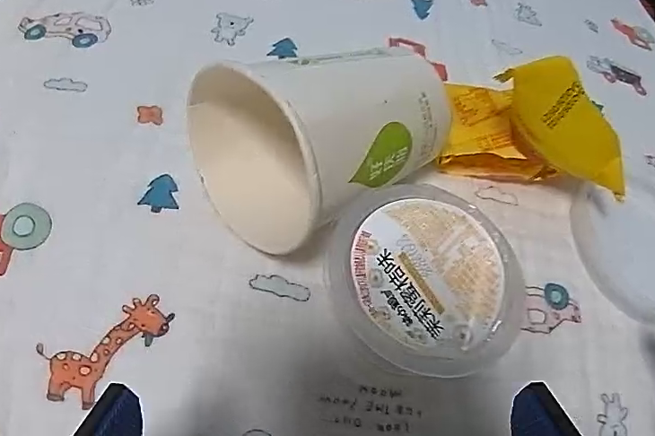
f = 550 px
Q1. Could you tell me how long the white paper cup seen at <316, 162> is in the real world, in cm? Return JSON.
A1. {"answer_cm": 9.9}

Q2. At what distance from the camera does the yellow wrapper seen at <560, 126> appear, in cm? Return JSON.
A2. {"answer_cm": 20.9}

